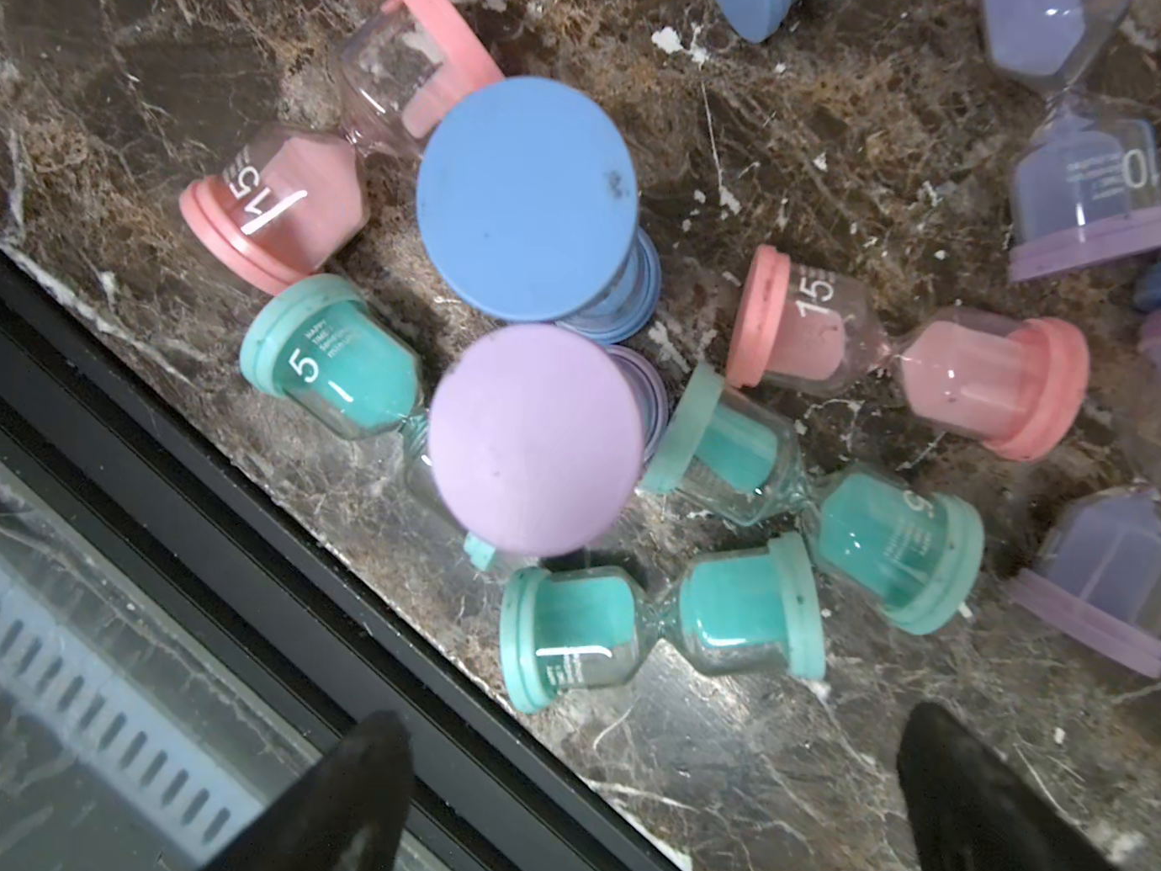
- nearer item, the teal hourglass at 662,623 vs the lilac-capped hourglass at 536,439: lilac-capped hourglass
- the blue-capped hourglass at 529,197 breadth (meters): 0.043
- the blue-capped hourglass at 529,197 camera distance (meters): 0.108
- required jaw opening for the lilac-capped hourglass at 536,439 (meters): 0.043
